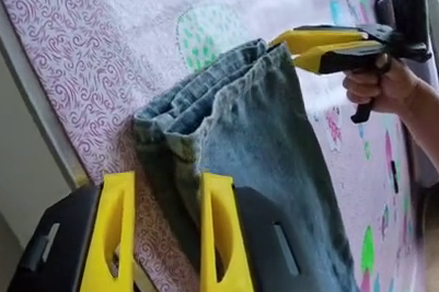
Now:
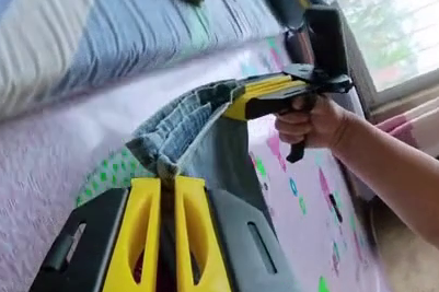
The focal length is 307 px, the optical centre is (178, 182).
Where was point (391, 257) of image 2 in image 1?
[433, 251]
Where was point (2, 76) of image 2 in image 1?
out of view
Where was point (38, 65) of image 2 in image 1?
out of view
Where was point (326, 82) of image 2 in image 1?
moved
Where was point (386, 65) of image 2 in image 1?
out of view
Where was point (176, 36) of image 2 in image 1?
out of view
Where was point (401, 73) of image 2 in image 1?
out of view
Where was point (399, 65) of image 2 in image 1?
out of view
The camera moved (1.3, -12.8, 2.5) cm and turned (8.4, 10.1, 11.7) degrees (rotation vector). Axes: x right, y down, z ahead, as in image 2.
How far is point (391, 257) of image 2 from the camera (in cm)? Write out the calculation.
Match in image 1: (433, 251)
Lens distortion: too large to triangulate
Depth by eye ≈ 176.9 cm
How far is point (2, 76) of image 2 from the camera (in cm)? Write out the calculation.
Match in image 1: out of view, so can't triangulate
Depth by eye ≈ 17.0 cm
